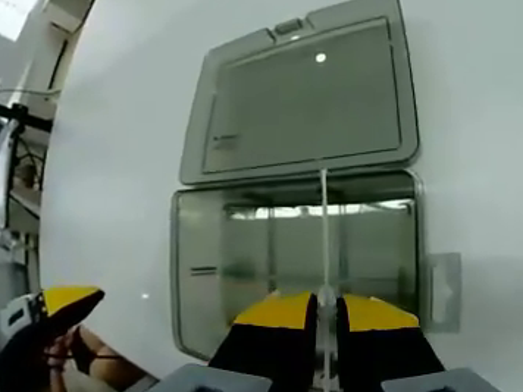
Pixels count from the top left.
How far away from the viewer does the surface at (196, 121) sit (millimetres)? A rough figure will do. Just the number.
236
How far away from the viewer does the surface at (340, 84) sit (millimetres)? A rough figure will do. Just the number.
177
How far away from the viewer does the surface at (252, 323) sit (millimetres)? A rough figure will do. Just the number.
92
How far away from the viewer does the surface at (372, 315) sit (millimetres)? A rough figure will do. Just the number.
93
How far away from the viewer does the surface at (192, 325) sit (millimetres)? A rough figure will do. Just the number.
213
How far away from the viewer does the surface at (323, 121) sit (millimetres)? A rough figure will do. Just the number.
178
